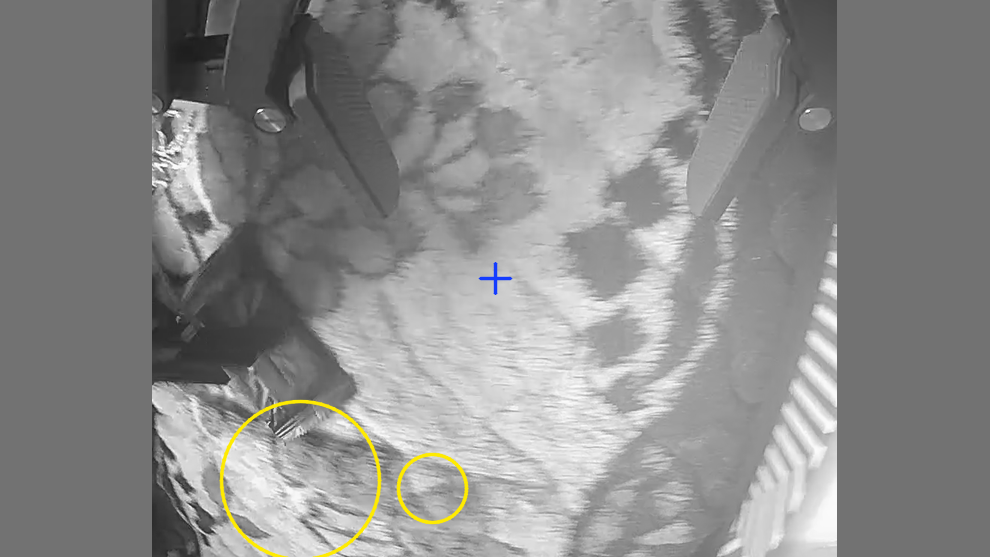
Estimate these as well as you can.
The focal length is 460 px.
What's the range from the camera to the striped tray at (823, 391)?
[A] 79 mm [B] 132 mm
B
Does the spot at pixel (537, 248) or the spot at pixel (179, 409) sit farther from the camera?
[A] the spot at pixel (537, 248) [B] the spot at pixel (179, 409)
B
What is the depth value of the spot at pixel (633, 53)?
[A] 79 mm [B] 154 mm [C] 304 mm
B
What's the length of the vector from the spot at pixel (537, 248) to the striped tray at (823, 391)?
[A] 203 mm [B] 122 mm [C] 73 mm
B
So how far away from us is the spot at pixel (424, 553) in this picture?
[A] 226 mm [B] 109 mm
A
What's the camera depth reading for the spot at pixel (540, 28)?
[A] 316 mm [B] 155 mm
B
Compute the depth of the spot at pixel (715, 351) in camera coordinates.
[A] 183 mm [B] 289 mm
A
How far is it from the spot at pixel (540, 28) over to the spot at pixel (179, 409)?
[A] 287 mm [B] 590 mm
A
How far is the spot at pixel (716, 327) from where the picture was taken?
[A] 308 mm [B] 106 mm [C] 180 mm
C
